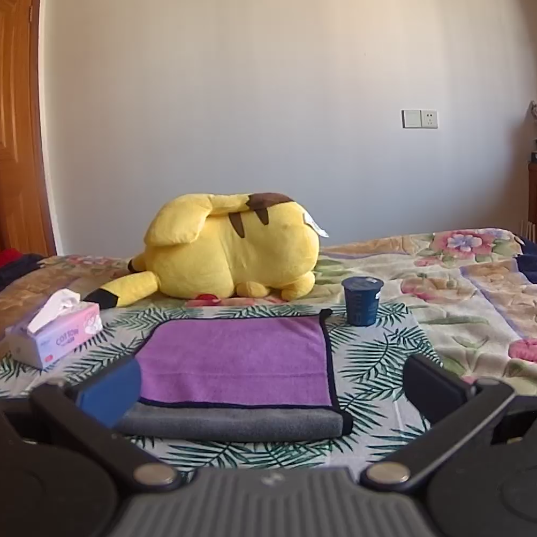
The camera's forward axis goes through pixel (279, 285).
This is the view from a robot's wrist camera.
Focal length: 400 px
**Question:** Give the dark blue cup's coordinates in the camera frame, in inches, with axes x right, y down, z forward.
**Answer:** 5.3, 1.4, 23.5

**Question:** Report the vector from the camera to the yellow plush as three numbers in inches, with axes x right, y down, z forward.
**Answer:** -4.3, -1.6, 32.2

